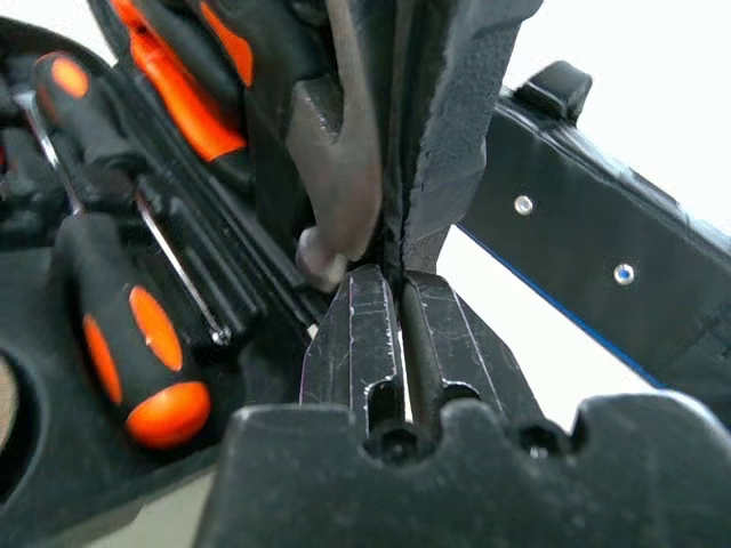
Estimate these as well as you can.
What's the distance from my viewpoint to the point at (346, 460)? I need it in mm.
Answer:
Around 50 mm.
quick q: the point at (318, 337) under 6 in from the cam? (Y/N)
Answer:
Y.
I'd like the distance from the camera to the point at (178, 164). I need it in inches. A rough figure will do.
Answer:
7 in, roughly.
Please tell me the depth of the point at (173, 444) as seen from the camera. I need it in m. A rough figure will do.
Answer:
It's 0.13 m away.
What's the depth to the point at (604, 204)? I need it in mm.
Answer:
Maybe 331 mm.
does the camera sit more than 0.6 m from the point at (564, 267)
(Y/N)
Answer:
N.
